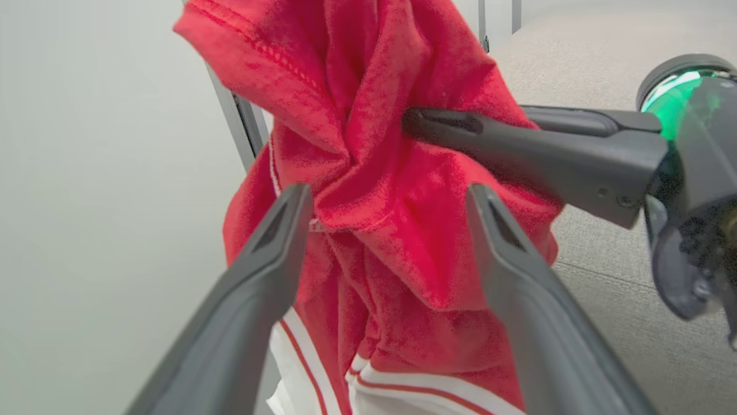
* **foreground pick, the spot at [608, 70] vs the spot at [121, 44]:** the spot at [121, 44]
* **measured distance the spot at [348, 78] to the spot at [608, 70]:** 0.645 m
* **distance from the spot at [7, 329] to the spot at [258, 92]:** 0.514 m
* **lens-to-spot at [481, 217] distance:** 0.089 m
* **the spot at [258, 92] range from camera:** 0.119 m
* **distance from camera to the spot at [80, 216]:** 0.492 m
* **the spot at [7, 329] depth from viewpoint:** 0.456 m
